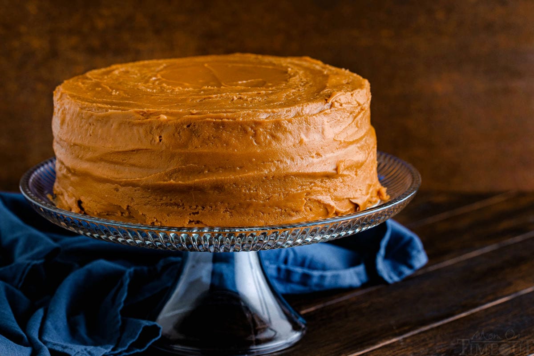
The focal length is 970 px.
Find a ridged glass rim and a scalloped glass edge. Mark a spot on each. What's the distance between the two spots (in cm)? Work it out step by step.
Ridged glass rim: at (154, 228), depth ≈ 65.4 cm
Scalloped glass edge: at (234, 235), depth ≈ 65.9 cm
Gap in the image plane ≈ 5.4 cm
Depth gap = 65.9 - 65.4 = 0.5 cm
Straight-line distance = √(gap in the image plane² + depth gap²) = √(5.4² + 0.5²) = 5.4 cm
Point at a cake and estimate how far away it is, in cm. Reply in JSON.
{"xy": [215, 141], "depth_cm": 66.9}
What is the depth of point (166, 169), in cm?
67.8
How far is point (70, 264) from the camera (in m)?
0.814
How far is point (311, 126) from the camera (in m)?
0.687
